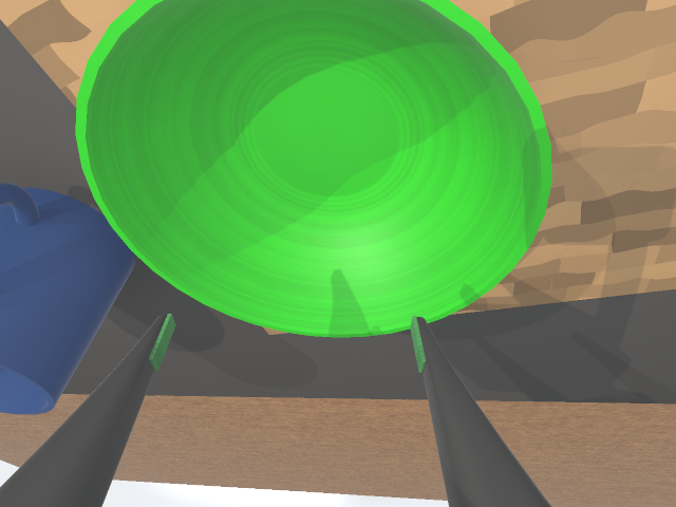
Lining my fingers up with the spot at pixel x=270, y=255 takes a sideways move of 0.02 m to the left.
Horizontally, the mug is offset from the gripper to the left.
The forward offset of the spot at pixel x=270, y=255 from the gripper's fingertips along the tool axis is 0.09 m.
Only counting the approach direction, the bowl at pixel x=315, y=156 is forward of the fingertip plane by 0.10 m.
